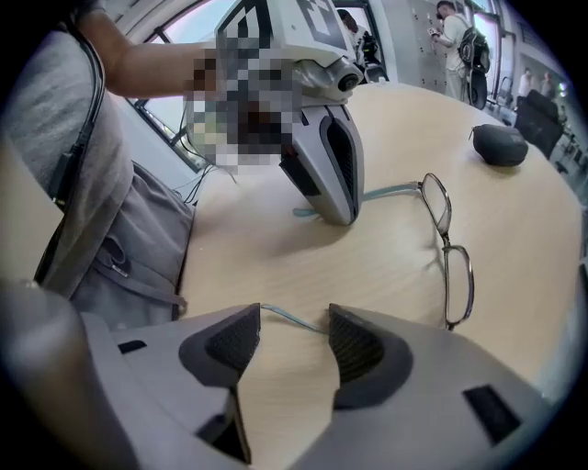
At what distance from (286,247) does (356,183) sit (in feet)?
0.33

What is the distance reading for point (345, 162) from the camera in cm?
11.8

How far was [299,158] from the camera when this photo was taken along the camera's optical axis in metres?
0.09

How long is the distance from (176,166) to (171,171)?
0.13 meters

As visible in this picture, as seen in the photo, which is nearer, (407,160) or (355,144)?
(355,144)

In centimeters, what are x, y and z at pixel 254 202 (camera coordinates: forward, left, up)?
(23.2, 6.7, 6.1)

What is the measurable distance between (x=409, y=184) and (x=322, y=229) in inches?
4.79

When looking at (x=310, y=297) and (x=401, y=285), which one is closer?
(x=401, y=285)

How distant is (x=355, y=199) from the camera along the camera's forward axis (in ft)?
0.39

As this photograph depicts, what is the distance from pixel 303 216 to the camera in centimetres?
17.5

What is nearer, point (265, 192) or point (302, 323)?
point (302, 323)

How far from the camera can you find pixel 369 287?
10.7cm

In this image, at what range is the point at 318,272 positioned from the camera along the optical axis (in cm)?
13.4

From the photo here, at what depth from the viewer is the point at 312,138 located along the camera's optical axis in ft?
0.29

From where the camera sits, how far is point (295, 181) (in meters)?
0.11

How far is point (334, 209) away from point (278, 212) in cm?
9.8

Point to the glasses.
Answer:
(451, 247)

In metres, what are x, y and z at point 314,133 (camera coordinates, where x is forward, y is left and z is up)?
(0.089, -0.016, 0.077)
